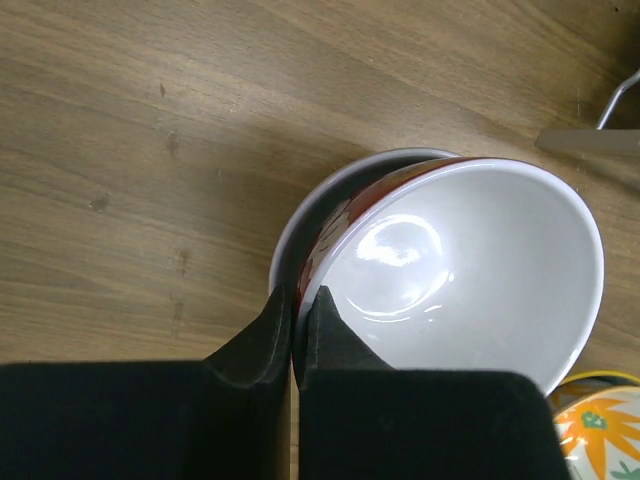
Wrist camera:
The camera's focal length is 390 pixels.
If I drew a straight line from pixel (559,200) to pixel (581,134), how long would it be? (in mm) Roughly is fine.
approx. 95 mm
Report the depth value at pixel (260,181). (in mm) Roughly is fine.
approx. 204 mm
camera to pixel (480,25) distance pls
(in mm) Roughly is fine.
approx. 201 mm
Estimate the distance between the camera and pixel (314,145). (in mm) Roughly is fine.
approx. 203 mm
does pixel (559,200) sit closer to the lens than pixel (279,196) does
yes
From the camera, how far is pixel (358,31)? (in mm) Roughly is fine.
approx. 192 mm
How far into the scene is pixel (581,134), counting from the camera? (in mm) Roughly is fine.
approx. 196 mm
